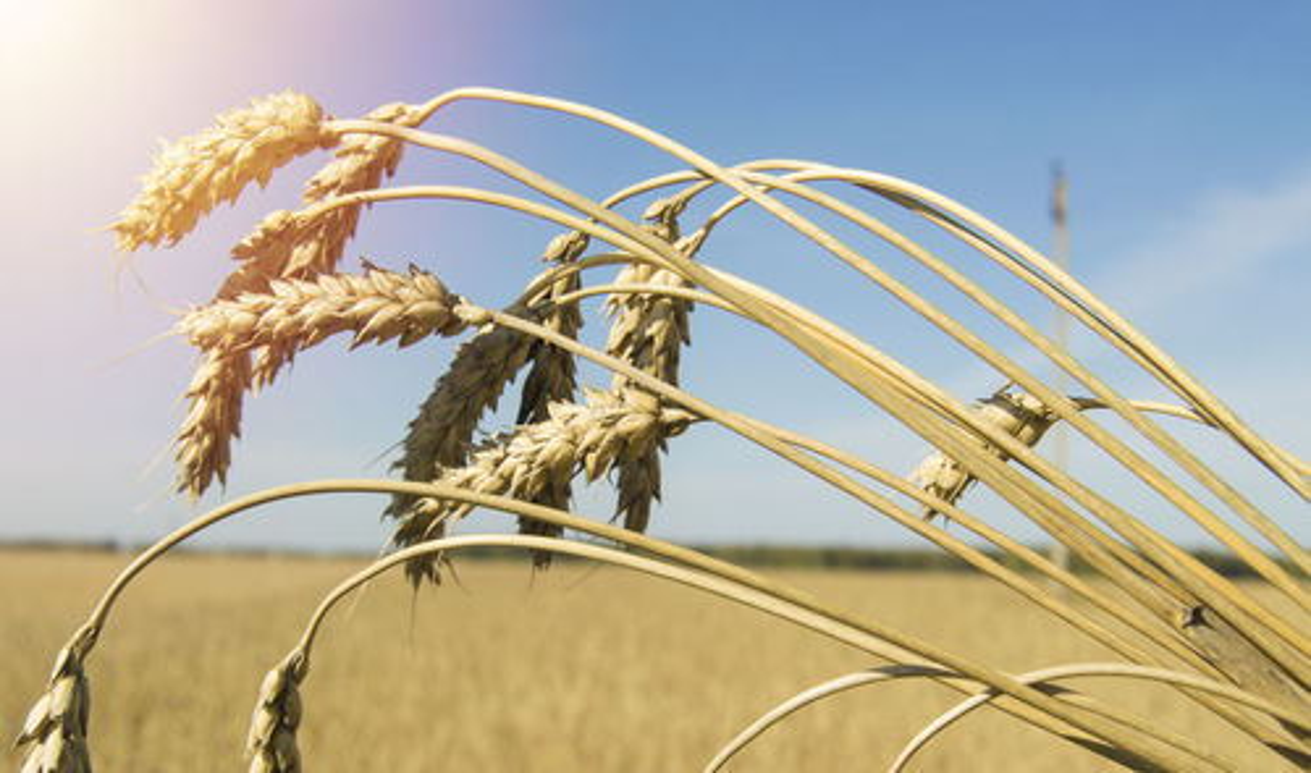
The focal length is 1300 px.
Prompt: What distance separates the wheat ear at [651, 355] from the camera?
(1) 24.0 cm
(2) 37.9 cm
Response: 2

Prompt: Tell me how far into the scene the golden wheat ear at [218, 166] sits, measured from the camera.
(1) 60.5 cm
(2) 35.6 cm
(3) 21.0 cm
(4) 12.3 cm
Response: 2

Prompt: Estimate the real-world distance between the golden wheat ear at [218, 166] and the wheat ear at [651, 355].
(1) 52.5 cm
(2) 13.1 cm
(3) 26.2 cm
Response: 2

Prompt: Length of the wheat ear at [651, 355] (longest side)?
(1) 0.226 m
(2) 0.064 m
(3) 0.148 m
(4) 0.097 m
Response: 4

